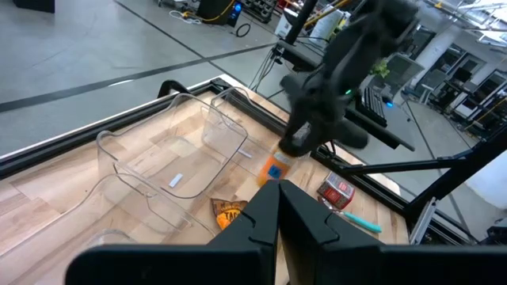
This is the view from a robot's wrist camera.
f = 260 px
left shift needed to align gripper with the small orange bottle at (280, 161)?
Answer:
No.
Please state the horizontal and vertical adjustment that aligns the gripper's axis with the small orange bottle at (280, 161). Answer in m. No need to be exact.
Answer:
Right: 0.03 meters, then down: 0.13 meters.
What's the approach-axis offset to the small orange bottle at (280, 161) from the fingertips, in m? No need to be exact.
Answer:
0.32 meters.
